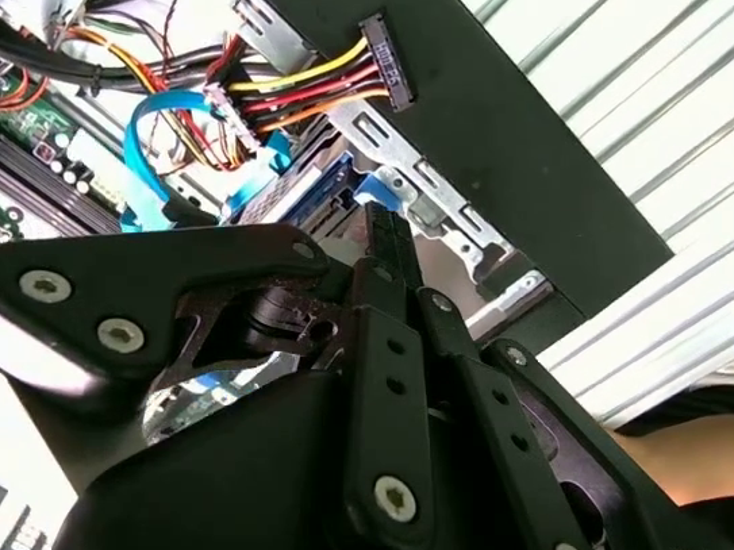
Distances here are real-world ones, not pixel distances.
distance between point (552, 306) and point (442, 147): 72 millimetres.
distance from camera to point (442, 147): 164 millimetres.
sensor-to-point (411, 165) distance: 171 millimetres.
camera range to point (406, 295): 132 millimetres.
